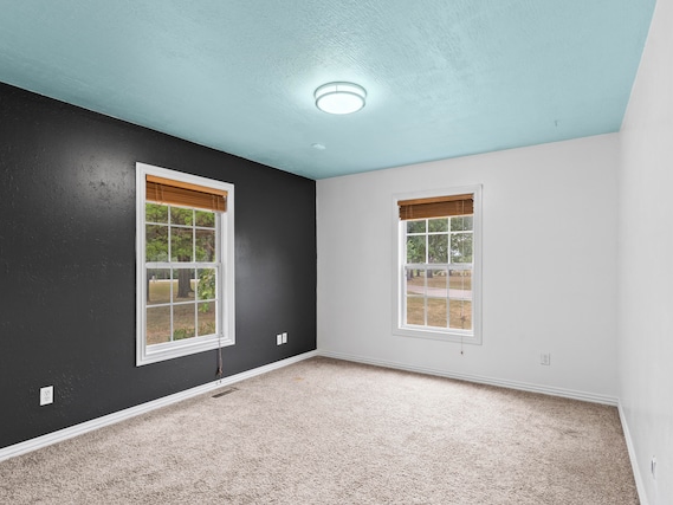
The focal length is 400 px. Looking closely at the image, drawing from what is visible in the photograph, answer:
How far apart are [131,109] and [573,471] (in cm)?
403

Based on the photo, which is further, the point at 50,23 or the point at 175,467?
the point at 175,467

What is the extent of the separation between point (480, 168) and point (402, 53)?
7.96ft

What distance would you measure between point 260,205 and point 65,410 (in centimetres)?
273

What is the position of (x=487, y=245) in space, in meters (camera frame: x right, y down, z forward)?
(1.63, -0.08, 4.32)

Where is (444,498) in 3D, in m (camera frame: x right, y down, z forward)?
(0.60, 1.38, 2.24)

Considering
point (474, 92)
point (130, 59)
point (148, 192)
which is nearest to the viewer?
point (130, 59)

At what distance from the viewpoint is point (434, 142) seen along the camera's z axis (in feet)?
13.0

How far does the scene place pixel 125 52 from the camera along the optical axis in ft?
7.52

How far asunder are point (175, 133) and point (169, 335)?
1.92 meters

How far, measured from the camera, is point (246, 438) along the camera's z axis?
118 inches

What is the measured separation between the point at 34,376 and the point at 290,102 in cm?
269

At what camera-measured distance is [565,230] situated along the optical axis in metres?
3.90

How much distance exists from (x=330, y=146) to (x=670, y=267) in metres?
3.09

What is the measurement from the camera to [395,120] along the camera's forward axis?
3.36m

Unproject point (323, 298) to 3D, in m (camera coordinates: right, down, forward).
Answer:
(-0.18, 0.64, 5.57)

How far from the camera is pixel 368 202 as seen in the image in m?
5.19

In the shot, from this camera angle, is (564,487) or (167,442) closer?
(564,487)

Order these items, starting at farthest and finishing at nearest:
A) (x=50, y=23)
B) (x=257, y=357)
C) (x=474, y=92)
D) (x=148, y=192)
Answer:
(x=257, y=357) → (x=148, y=192) → (x=474, y=92) → (x=50, y=23)

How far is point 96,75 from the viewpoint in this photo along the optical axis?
2.58m

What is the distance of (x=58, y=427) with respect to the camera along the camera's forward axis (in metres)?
2.93

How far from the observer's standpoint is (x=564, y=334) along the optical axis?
3.89m

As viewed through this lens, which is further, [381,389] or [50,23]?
[381,389]
